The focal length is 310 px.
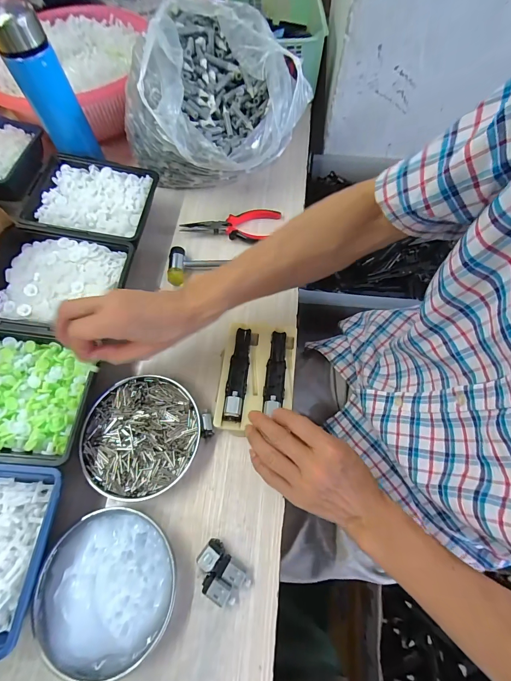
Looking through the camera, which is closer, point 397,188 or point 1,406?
point 397,188

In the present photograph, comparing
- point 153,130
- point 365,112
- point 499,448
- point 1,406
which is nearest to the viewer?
point 499,448

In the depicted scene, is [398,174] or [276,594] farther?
[276,594]

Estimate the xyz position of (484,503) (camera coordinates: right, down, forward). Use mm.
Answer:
(191, 136, 262)

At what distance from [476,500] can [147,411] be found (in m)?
0.337

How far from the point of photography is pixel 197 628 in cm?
29.9

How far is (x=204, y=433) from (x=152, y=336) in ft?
0.434

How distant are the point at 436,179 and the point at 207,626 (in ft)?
1.481

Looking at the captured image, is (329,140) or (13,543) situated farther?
(329,140)

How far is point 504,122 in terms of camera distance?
0.697 ft

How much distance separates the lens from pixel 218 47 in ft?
1.583

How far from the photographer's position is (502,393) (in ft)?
0.857

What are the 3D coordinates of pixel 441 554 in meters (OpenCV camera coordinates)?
(0.168, 0.193, 0.283)

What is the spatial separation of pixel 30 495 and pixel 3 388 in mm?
120

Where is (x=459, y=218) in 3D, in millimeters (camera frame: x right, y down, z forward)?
(174, -104, 266)

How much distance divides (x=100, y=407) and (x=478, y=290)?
41.0 cm

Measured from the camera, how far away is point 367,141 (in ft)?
2.104

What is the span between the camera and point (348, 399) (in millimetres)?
472

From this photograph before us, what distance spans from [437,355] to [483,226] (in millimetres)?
140

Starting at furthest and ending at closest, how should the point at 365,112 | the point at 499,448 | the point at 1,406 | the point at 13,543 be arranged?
1. the point at 365,112
2. the point at 1,406
3. the point at 13,543
4. the point at 499,448

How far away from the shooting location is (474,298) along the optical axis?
27.8 centimetres

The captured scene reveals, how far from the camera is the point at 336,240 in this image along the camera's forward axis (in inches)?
12.83

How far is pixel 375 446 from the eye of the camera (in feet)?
1.402
